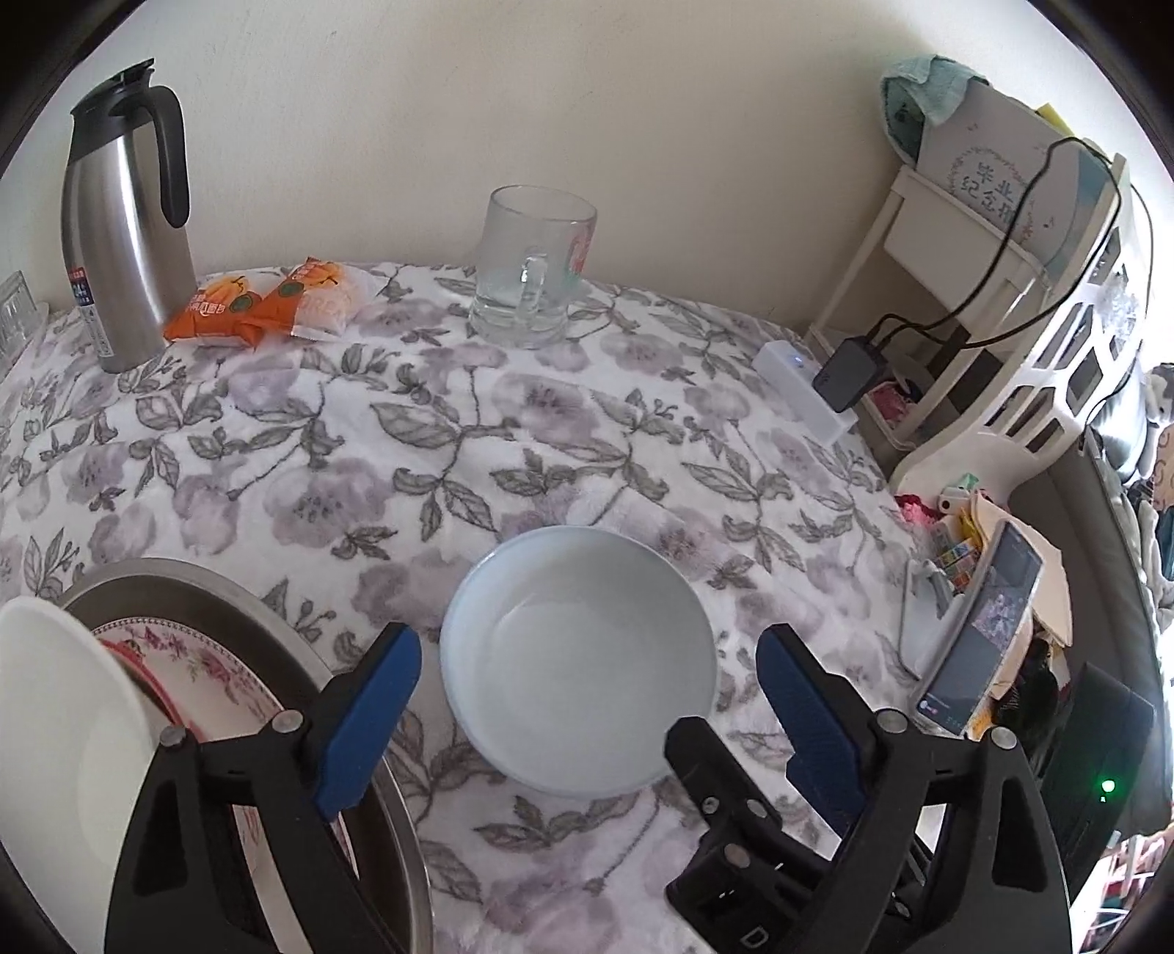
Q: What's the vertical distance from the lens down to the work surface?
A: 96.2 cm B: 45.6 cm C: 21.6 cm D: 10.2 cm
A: C
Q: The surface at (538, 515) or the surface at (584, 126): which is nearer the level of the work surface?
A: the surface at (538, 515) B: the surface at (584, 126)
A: A
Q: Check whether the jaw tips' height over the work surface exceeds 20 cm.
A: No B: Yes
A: A
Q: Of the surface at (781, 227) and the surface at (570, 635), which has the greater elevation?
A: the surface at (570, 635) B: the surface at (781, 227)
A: B
